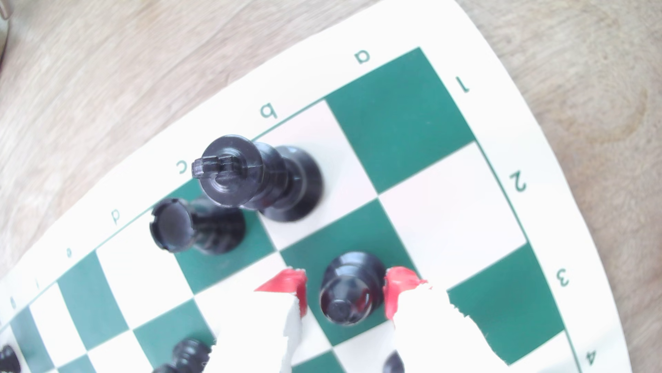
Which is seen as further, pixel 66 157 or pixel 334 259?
pixel 66 157

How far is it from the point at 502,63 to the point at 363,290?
0.296 feet

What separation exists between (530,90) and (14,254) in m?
0.26

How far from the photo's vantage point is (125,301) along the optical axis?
0.476 ft

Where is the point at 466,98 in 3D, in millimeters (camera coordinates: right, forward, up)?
(39, 133, 32)

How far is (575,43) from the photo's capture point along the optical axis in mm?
130

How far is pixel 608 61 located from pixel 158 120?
0.584 ft

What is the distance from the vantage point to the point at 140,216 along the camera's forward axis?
5.73 inches

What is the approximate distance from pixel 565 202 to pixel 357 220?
7.2 centimetres

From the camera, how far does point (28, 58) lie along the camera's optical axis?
0.16 meters

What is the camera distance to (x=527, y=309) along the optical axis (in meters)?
0.13

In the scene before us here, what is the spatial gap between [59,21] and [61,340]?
172 millimetres

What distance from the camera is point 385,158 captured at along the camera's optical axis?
0.14 metres

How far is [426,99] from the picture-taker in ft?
0.44

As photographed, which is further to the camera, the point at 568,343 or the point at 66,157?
the point at 66,157

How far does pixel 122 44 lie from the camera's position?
0.15 metres

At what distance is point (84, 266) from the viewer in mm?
148

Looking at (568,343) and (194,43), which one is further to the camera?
(194,43)

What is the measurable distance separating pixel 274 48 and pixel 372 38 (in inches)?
1.39

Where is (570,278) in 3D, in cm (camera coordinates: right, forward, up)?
(7.7, 12.6, -2.9)

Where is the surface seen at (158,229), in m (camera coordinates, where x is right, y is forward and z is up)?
(-0.054, 0.110, -0.010)
